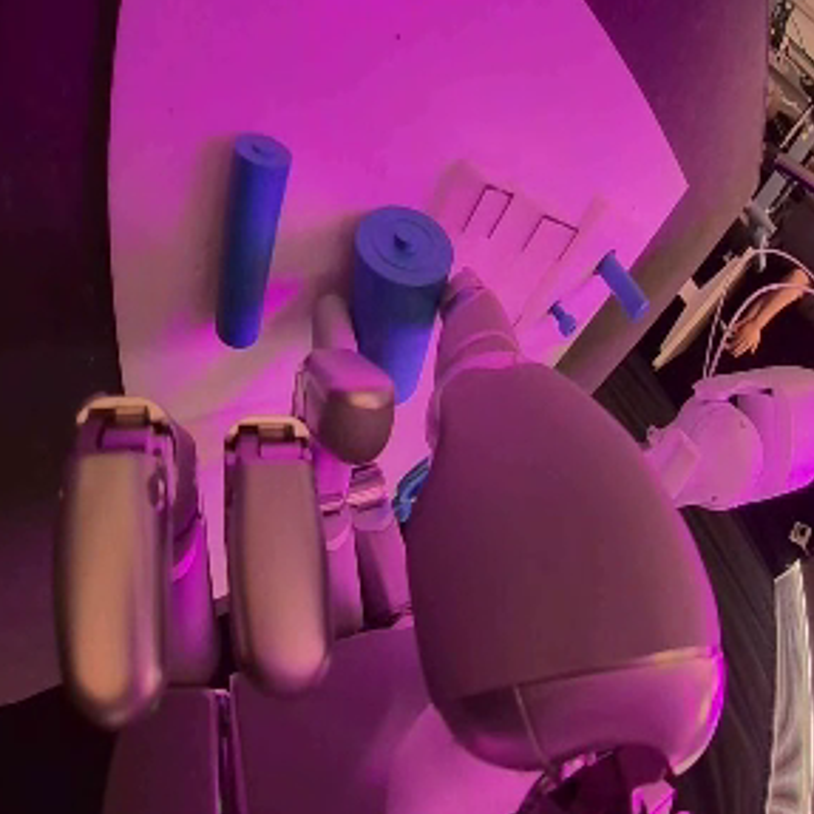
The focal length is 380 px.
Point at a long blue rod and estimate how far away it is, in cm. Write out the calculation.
Position in the image: (253, 233)
Opposite edges: (227, 343), (265, 137)
Size in pixels = sqrt((265 - 227)^2 + (343 - 137)^2) = 209 px
Real size ≈ 4.8 cm
Distance = focal length * real size / size in pixels = 380 * 4.8 / 209 = 8.7 cm
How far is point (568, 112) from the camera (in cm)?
13.5
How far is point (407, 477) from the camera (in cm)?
34.4
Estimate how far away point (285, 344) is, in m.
0.139
